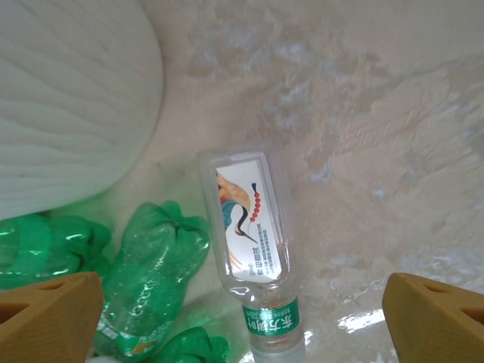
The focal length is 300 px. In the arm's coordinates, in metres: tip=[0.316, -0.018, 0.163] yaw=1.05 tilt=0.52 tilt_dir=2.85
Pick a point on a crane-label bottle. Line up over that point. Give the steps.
Crane-label bottle: pixel (253, 250)
Going straight down, the gripper lands at: (263, 241)
Gap right in the picture ≈ -0.006 m
Gap up in the picture ≈ -0.006 m
Picture right, in the arm's axes = (cos(yaw), sin(yaw)) = (cos(1.05), sin(1.05)) = (0.498, 0.867)
Picture up, in the arm's axes = (-sin(yaw), cos(yaw)) = (-0.867, 0.498)
Move = gap right * picture right + gap up * picture up = -0.006 * (0.498, 0.867) + (-0.006) * (-0.867, 0.498) = (0.002, -0.008) m
New position = tip + move = (0.316, -0.018) + (0.002, -0.008) = (0.318, -0.026) m
Distance to move = sqrt(0.002^2 + (-0.008)^2) = 0.008 m
Lined up already (within 0.02 m)? 0.008 < 0.02, so yes
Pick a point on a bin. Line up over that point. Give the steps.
Bin: pixel (69, 99)
Going straight down, the gripper lands at: (263, 241)
Gap right in the picture ≈ -0.091 m
Gap up in the picture ≈ 0.076 m
Picture right, in the arm's axes = (cos(yaw), sin(yaw)) = (cos(1.05), sin(1.05)) = (0.498, 0.867)
Picture up, in the arm's axes = (-sin(yaw), cos(yaw)) = (-0.867, 0.498)
Move = gap right * picture right + gap up * picture up = -0.091 * (0.498, 0.867) + 0.076 * (-0.867, 0.498) = (-0.111, -0.041) m
New position = tip + move = (0.316, -0.018) + (-0.111, -0.041) = (0.205, -0.059) m
Distance to move = sqrt((-0.111)^2 + (-0.041)^2) = 0.118 m
Lined up already (within 0.02 m)? 0.118 >= 0.02, so no
